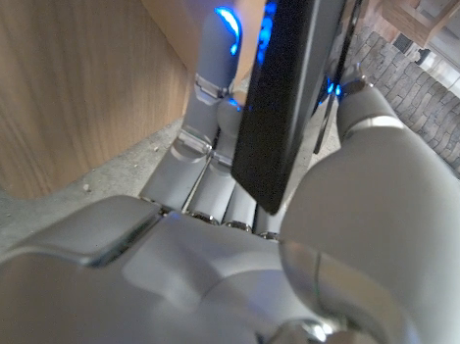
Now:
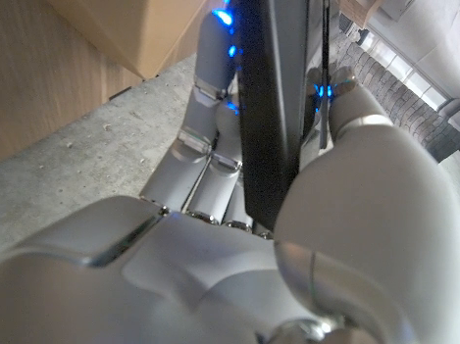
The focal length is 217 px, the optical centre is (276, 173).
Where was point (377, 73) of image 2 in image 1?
[437, 93]
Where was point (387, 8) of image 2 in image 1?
[454, 27]
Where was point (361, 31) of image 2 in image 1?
[421, 51]
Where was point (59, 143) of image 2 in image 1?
[148, 146]
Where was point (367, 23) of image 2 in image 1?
[429, 42]
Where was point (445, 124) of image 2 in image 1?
out of view
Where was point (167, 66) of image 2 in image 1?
hidden
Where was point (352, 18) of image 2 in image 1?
[412, 37]
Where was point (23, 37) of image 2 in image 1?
[142, 61]
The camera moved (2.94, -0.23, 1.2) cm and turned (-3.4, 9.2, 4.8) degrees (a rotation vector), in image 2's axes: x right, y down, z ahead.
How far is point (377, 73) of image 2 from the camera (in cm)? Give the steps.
Same point in image 1: (437, 93)
Lens distortion: small, but non-square pixels can throw off triangulation
Depth ≈ 66.1 cm
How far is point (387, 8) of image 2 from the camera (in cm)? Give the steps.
Same point in image 1: (454, 27)
Lens distortion: small, but non-square pixels can throw off triangulation
Depth ≈ 56.9 cm
